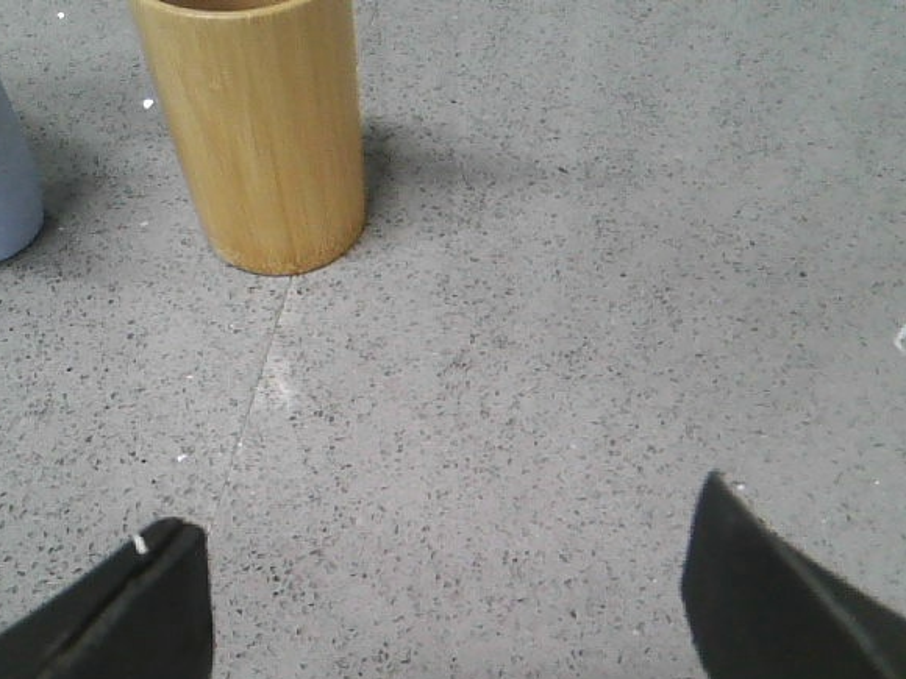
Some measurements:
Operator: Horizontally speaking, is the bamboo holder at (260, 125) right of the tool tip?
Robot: no
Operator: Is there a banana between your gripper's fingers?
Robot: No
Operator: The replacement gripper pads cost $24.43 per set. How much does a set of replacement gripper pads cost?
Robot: A set of replacement gripper pads costs $24.43.
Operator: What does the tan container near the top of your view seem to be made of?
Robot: Bamboo or wood
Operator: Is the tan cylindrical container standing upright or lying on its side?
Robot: Standing upright
